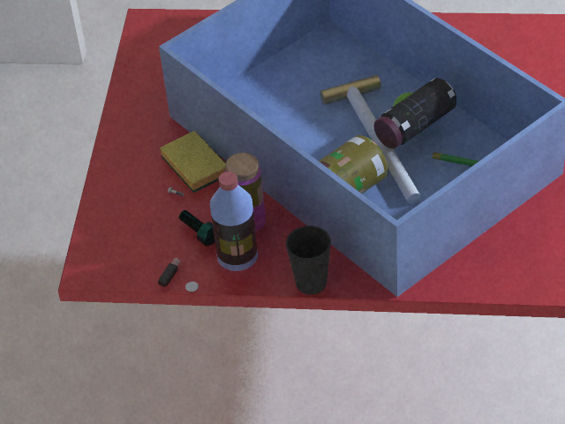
Relative to the camera, the jar located at [415, 113] sits at a depth of nine feet.
The camera sees the hammer located at [368, 124] at a depth of nine feet.
The segment joining point [146, 28] and the plug located at [169, 272] has a length of two feet.
Seen from the camera, the bottle located at [233, 224] lies at a depth of eight feet.
Measured in 3D, the distance from the bottle located at [233, 224] to point [275, 379] is three feet.
Point [42, 8] is at a depth of thirteen feet.
